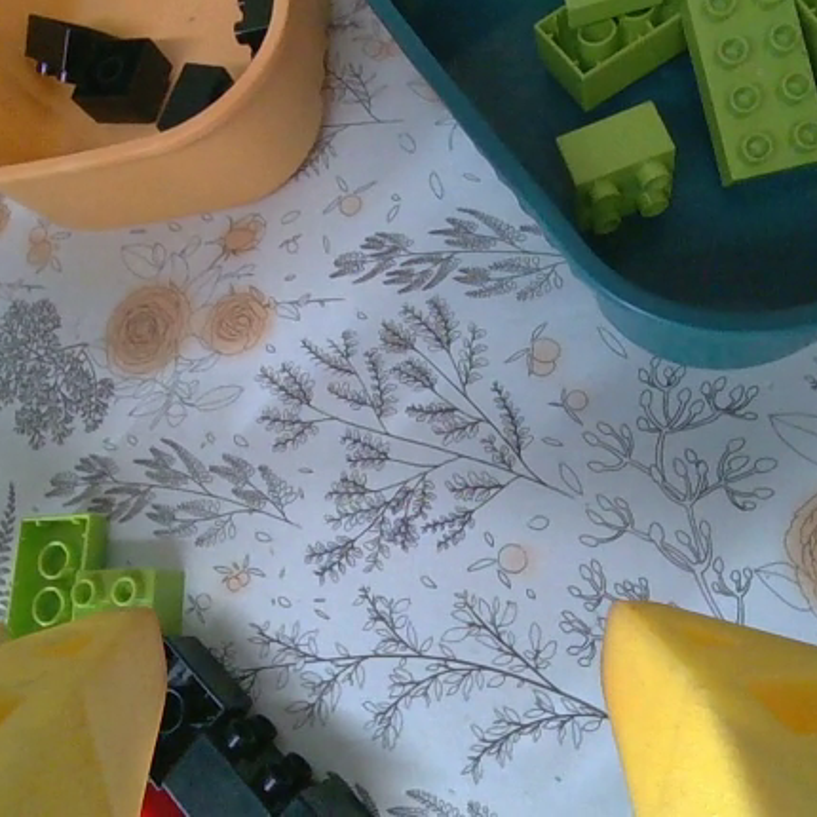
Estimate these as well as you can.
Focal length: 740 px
camera fixed. does the small green brick @ <759, 94> move left or right to get centred horizontally?
left
Is the dark teal tray @ <755, 266> right or left of the gripper's fingertips from this viewpoint?
right
If you start at the small green brick @ <759, 94> and move toward the dark teal tray @ <755, 266> in the picture, do you go down or up?
down
